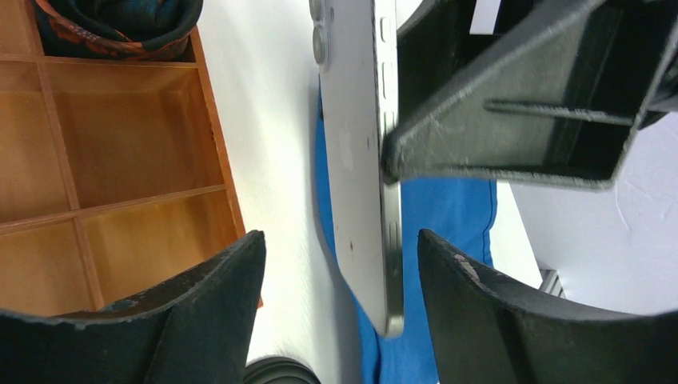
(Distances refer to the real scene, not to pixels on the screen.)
The distance of point (25, 108) from point (87, 82) is about 3.6 cm.
Measured in 3D, the distance from point (154, 231) to point (29, 128) is 9.3 cm.
Comparing point (153, 34) with point (154, 231), the object at greater depth is point (154, 231).
From where the picture was taken, point (25, 108) is about 20.3 cm away.
Looking at point (170, 66) and point (422, 23), what sits nearer the lens is point (422, 23).
From where the picture was taken, point (87, 82) is about 21.5 cm away.
The distance between the lens and point (29, 128) is 20.4 cm.
